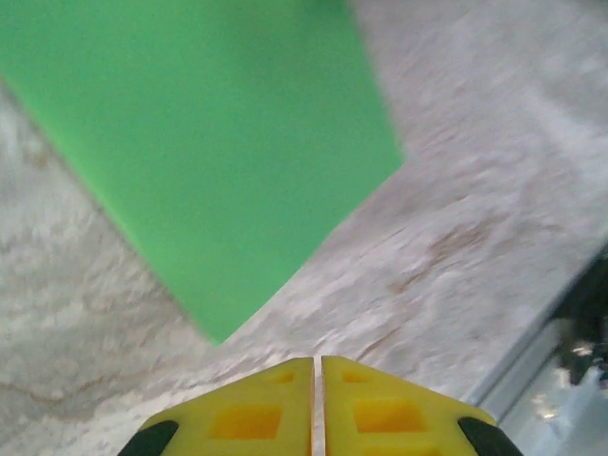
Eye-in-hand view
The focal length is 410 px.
Quick one: depth of the spot at column 23, row 105?
1) 19.6 inches
2) 3.3 inches
3) 10.9 inches
4) 6.0 inches
2
Give the depth of the spot at column 31, row 29 relative to the camera.
1) 6.4 inches
2) 1.7 inches
3) 3.3 inches
4) 0.9 inches
3
which of the spot at column 447, row 437 and the spot at column 315, row 360 does the camera see from farther away
1) the spot at column 447, row 437
2) the spot at column 315, row 360
2
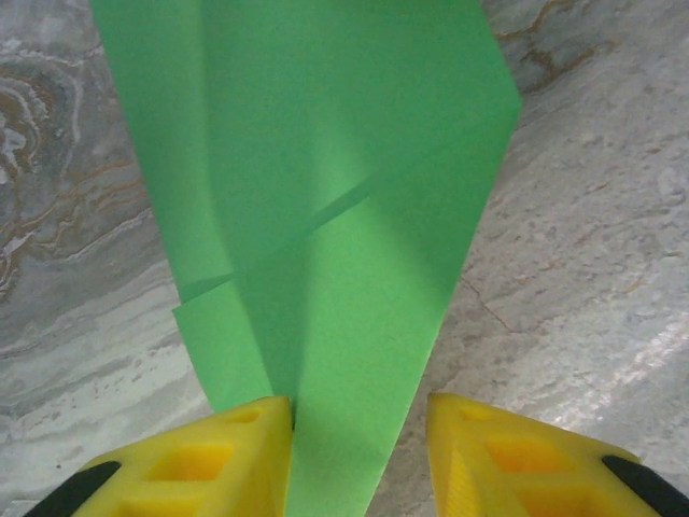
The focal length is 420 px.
Quick one: depth of the spot at column 359, row 477?
1) 3.7 inches
2) 0.9 inches
3) 1.9 inches
4) 0.5 inches
1
Give the depth of the spot at column 266, row 149 relative to the camera.
1) 7.1 inches
2) 4.3 inches
3) 11.9 inches
4) 19.8 inches
2
which of the spot at column 360, row 434 and the spot at column 139, row 296 does the camera see from farther away
1) the spot at column 139, row 296
2) the spot at column 360, row 434
1
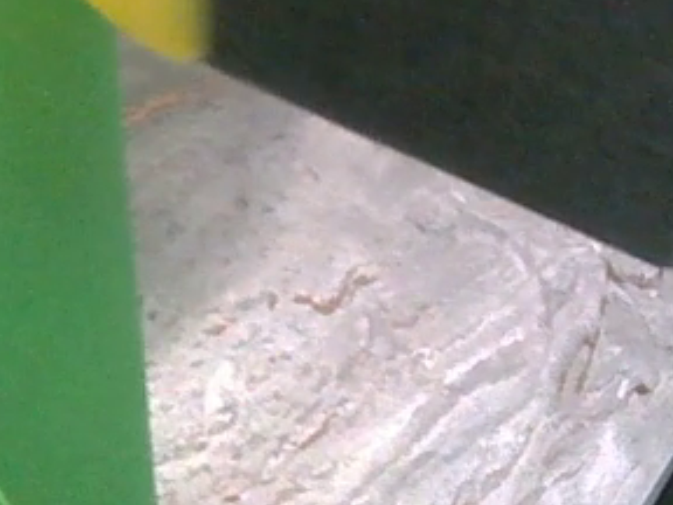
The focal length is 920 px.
Quick one: depth of the spot at column 113, row 125?
1) 3.8 inches
2) 5.6 inches
3) 8.3 inches
1
Give the depth of the spot at column 288, row 148 relative to the camera.
1) 4.6 inches
2) 15.6 inches
3) 28.9 inches
4) 8.4 inches
1
which of the spot at column 625, row 436 and the spot at column 171, row 293 does the camera see from farther away
1) the spot at column 625, row 436
2) the spot at column 171, row 293
1
